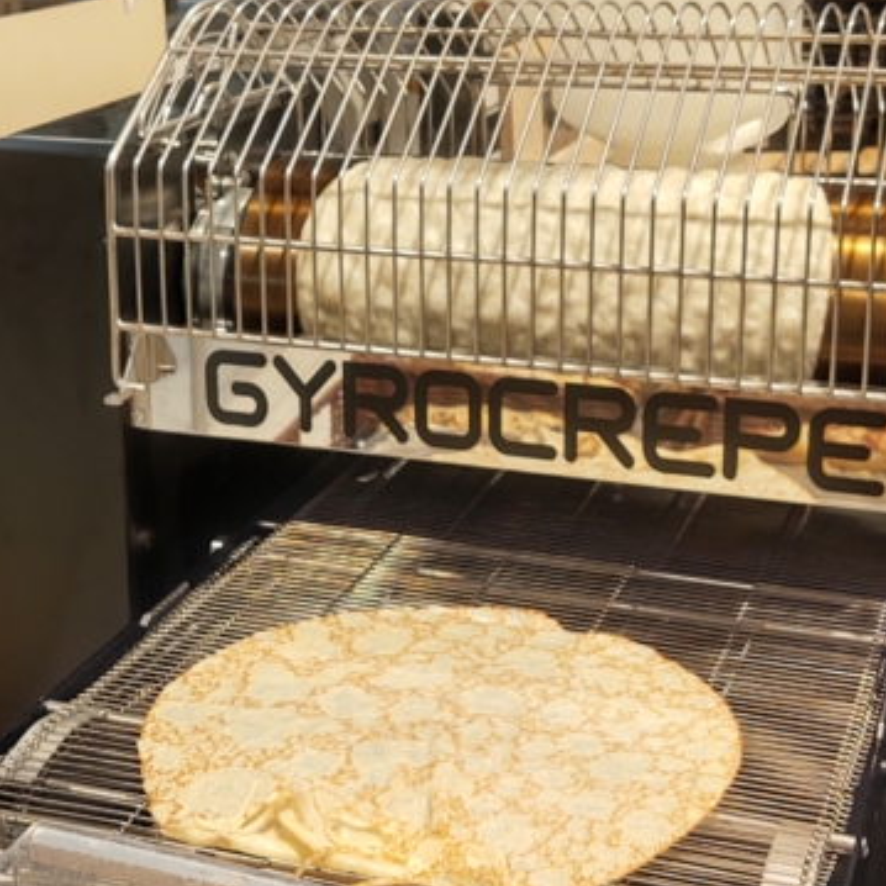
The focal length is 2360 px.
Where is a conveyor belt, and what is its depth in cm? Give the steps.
Location: (578, 571)
Edges: (28, 731), (882, 694)
Size in pixels = √((882 − 28)² + (731 − 694)²) = 855 px
True size ≈ 46.7 cm
Depth = focal length × true size ÷ size in pixels = 2360 × 46.7 ÷ 855 = 128.9 cm
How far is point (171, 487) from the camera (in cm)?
144.6
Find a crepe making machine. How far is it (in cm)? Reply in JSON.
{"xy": [642, 457], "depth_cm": 128.7}
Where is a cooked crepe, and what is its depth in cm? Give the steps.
Location: (440, 751)
Edges: (139, 741), (734, 763)
Size in pixels = √((734 − 139)² + (763 − 741)²) = 595 px
True size ≈ 29.6 cm
Depth = focal length × true size ÷ size in pixels = 2360 × 29.6 ÷ 595 = 117.4 cm
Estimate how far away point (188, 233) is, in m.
1.340
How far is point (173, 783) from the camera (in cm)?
114.2
